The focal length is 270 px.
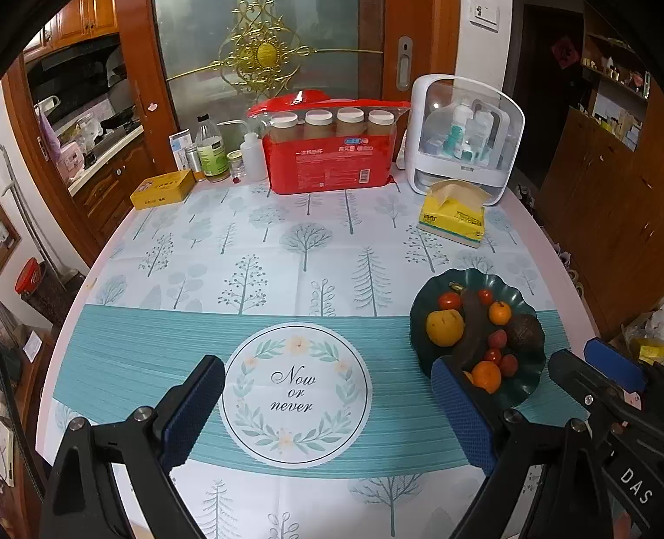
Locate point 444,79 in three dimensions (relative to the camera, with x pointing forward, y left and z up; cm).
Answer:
(41.6, -23.5, 40.0)

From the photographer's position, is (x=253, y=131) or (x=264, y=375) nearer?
(x=264, y=375)

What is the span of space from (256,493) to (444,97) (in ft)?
2.491

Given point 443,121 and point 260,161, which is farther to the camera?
point 260,161

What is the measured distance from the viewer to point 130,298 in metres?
0.409

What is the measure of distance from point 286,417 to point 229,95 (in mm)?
774

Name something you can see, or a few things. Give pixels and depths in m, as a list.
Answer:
- yellow tissue pack (453,217): 0.468 m
- yellow tin (161,193): 0.589 m
- dark green scalloped plate (424,302): 0.380 m

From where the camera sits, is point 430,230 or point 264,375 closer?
point 264,375

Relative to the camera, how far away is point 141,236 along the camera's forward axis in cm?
53.0

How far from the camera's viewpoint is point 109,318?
0.377 m

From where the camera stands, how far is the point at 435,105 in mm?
456

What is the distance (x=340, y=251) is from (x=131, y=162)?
1.715 meters

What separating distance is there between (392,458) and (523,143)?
3.327m

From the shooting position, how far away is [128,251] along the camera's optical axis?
0.495 metres

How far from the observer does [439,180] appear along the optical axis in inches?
21.66

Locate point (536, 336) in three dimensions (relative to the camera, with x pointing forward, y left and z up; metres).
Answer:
(0.298, -0.300, -0.092)

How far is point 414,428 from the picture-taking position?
0.279m

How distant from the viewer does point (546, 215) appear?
1.642 meters
